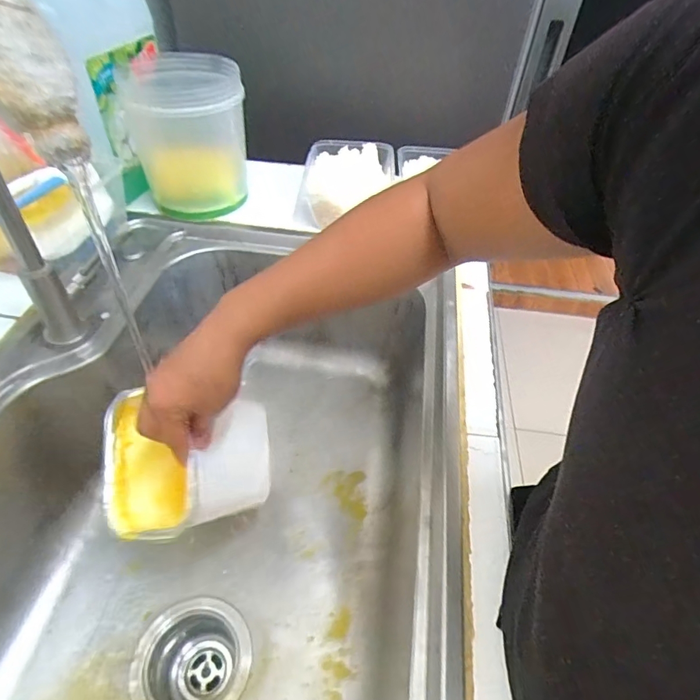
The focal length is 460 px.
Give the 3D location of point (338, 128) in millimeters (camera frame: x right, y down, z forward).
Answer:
(-20, -366, 762)

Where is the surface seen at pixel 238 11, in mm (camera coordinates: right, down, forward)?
(-116, -352, 479)

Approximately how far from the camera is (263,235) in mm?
587

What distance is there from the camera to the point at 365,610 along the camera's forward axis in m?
0.466

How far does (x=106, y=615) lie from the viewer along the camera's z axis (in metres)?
0.458

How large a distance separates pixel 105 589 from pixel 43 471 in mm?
136

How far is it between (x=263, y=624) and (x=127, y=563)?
6.23 inches

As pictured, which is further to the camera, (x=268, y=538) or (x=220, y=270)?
(x=220, y=270)

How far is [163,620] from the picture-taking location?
0.460m

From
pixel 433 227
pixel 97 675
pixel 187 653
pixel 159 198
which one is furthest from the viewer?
pixel 159 198

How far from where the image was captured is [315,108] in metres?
0.710

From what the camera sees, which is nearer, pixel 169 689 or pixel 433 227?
pixel 433 227

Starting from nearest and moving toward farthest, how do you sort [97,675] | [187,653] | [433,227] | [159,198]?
[433,227] → [97,675] → [187,653] → [159,198]

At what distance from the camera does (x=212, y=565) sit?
1.637 ft

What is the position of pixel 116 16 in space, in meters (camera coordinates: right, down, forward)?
(-0.311, -0.445, 0.616)

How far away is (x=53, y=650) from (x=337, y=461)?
13.26 inches

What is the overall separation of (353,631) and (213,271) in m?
0.447

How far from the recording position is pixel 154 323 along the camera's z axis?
1.850ft

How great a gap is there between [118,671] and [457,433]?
1.262 feet

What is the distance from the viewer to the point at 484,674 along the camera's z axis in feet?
0.892

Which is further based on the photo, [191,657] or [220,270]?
[220,270]

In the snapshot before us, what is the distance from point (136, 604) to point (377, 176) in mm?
609

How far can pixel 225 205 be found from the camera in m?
0.594
